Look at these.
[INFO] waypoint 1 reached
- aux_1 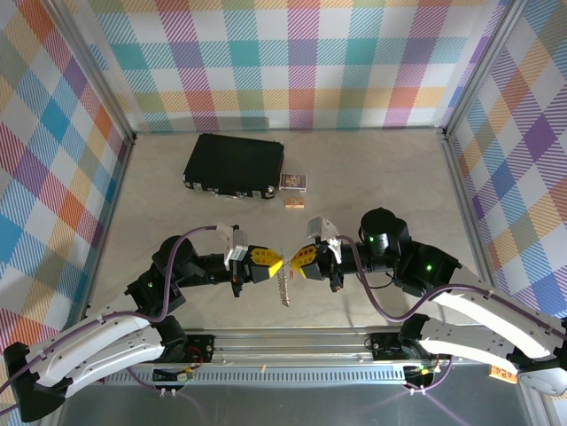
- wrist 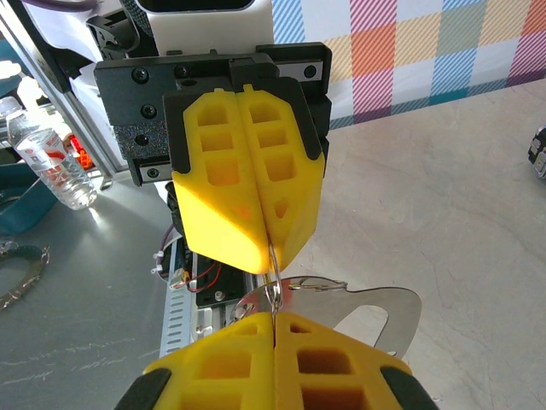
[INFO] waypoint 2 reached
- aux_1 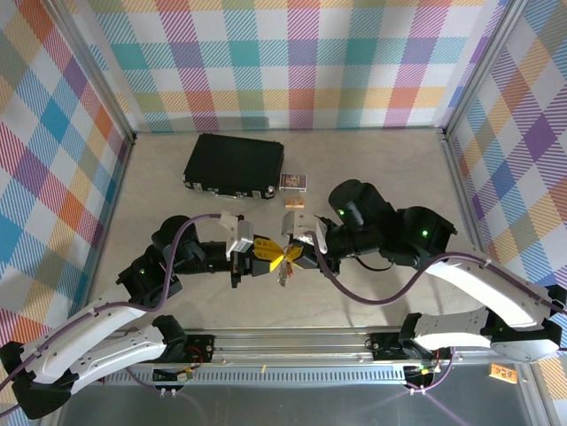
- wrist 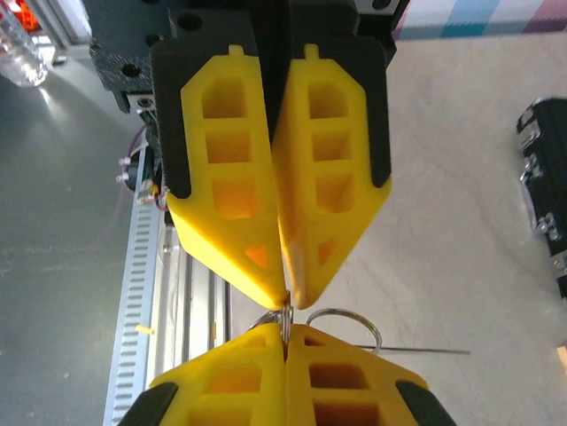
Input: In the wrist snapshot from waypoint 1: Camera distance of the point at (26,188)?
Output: About 777 millimetres.
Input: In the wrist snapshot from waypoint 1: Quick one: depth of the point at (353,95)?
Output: 722 millimetres.
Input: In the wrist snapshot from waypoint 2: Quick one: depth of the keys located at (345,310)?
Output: The camera is 422 millimetres from the keys located at (345,310).
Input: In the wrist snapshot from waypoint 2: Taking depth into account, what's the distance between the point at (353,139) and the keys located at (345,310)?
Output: Just about 364 millimetres.
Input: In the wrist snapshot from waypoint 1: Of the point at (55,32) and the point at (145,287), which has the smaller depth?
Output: It looks like the point at (55,32) is nearer.
